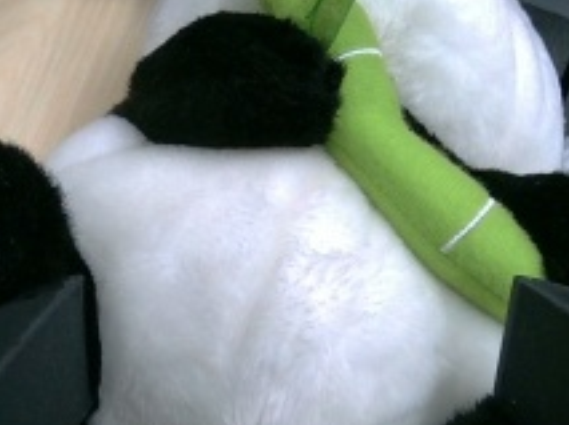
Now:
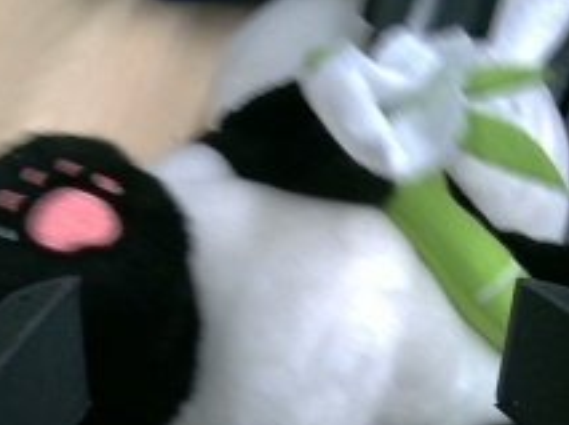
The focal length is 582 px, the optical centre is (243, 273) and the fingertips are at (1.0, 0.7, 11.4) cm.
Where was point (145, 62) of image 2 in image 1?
[106, 26]
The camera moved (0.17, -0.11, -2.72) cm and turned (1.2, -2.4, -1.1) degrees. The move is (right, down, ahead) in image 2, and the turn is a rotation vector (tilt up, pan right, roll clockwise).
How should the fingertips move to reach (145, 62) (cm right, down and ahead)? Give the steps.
Match in image 1: (106, 26)
Lens distortion: small
Corrected for the turn = (106, 26) rotated by (-1.2, 2.4, 1.1) degrees = (137, 40)
Parallax in y = 40 - 62 = -22 px
Pixels from centre = 40 - 273 = -233 px
Depth = (focal length * move down - pixels from centre * move ahead) / parallax = (582 * (-0.11) - (-233) * (-2.72)) / (-22) = (-64.02 - 633.76) / (-22) = -697.78 / (-22) = 31.7 cm
Right of the camera = (x - centre x) * depth / focal length = (145 - 243) * 31.7 / 582 = -5.3 cm
Down from the camera = (y - centre y) * depth / focal length = (62 - 273) * 31.7 / 582 = -11.5 cm
From the fingertips = (right, down, depth) - fingertips = (-5.3, -11.5, 31.7) - (1.0, 0.7, 11.4) = (-6.3, -12.2, 20.3) cm
If I closed now, would that point be between the fingertips? no
